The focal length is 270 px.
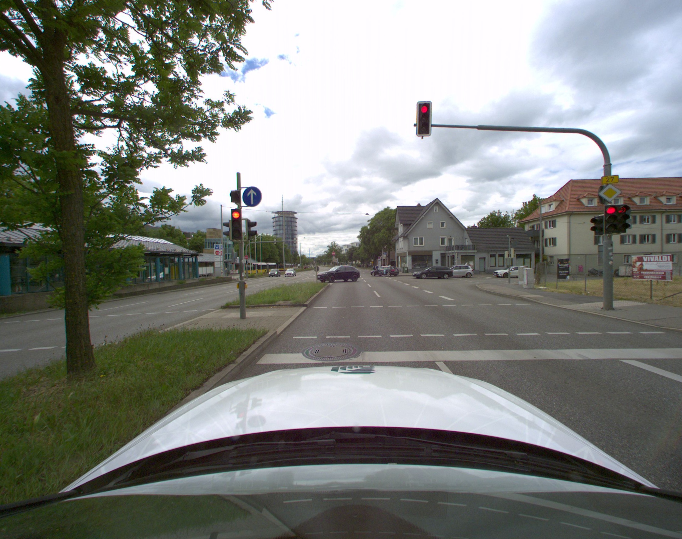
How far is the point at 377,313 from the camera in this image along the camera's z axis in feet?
27.8

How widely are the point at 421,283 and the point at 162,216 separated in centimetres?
2071

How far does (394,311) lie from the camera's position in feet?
28.7

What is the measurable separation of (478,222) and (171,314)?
54.0m

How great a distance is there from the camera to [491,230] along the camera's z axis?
41.5 m

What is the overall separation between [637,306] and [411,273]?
32.7m

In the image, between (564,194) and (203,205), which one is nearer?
(203,205)

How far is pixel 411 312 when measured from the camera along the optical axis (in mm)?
8548

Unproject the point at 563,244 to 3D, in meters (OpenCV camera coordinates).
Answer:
(34.00, -3.70, 39.42)

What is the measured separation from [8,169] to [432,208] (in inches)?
1772

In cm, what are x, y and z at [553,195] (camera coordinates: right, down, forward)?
(3518, -1208, 4253)

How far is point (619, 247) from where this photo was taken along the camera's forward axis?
3806 centimetres

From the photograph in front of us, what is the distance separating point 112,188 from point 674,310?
43.0 feet

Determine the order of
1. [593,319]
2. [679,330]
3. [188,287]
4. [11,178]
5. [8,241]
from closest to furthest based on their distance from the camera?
[11,178] → [679,330] → [593,319] → [8,241] → [188,287]

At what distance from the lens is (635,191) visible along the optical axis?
4004 centimetres

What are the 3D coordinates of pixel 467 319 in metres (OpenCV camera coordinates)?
(3.53, 1.36, 7.27)

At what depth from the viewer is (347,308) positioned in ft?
31.2

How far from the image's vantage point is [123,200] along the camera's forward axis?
3.92 meters

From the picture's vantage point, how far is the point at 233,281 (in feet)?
116

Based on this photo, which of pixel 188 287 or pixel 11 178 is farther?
pixel 188 287

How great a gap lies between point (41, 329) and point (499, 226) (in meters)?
56.3

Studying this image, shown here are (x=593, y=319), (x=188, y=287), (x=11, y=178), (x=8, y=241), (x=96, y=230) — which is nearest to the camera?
(x=11, y=178)

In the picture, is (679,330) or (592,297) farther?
(592,297)
